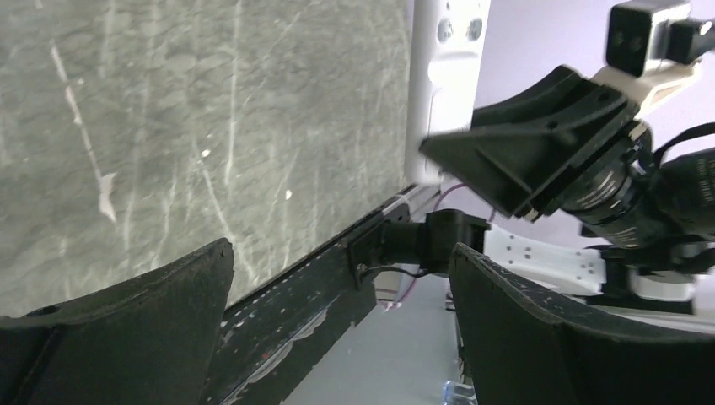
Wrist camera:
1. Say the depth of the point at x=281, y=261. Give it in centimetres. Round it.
38
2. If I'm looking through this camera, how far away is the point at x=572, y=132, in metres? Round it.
0.22
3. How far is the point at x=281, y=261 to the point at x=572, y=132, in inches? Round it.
11
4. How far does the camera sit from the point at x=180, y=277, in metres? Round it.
0.10
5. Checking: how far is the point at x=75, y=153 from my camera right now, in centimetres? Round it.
22
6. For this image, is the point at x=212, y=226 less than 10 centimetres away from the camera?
no
